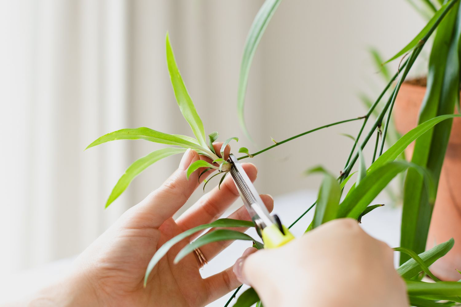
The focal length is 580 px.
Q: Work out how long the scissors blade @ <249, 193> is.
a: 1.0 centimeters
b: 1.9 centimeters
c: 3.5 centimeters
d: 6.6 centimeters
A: d
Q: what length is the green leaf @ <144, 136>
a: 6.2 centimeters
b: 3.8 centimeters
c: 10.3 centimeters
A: c
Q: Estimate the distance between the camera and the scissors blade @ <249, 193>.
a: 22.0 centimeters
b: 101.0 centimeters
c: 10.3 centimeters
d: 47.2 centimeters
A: d
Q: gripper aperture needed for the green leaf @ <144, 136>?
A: 1.1 centimeters
